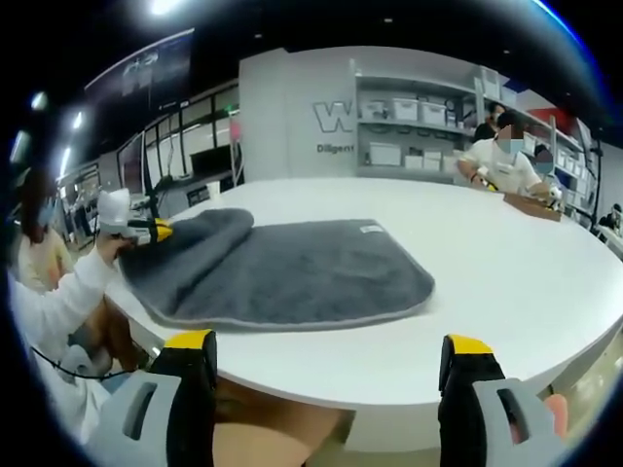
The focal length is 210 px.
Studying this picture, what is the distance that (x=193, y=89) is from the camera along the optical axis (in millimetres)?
2531

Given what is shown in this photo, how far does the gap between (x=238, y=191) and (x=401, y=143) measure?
231.3 cm

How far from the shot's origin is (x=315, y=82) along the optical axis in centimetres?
221.9

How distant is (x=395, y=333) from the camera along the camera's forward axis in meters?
0.214

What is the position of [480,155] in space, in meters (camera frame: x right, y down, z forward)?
(1.117, -0.623, 1.044)

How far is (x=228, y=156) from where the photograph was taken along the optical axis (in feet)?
9.392

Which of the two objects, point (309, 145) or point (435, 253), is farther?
point (309, 145)

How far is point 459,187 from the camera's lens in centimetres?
103.6

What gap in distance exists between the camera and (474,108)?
1.870 m

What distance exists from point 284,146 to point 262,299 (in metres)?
2.814

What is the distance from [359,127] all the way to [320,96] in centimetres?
71.1

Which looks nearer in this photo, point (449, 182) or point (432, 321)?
point (432, 321)

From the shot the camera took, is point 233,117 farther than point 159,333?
Yes

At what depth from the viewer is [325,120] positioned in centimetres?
247.6

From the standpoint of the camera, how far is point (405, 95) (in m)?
2.085

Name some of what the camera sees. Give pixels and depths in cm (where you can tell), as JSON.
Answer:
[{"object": "towel", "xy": [292, 272], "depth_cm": 32.4}, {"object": "tabletop", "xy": [506, 282]}]

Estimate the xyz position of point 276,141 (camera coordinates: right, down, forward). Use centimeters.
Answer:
(-64.5, -143.3, 261.2)

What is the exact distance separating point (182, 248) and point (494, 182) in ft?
5.522
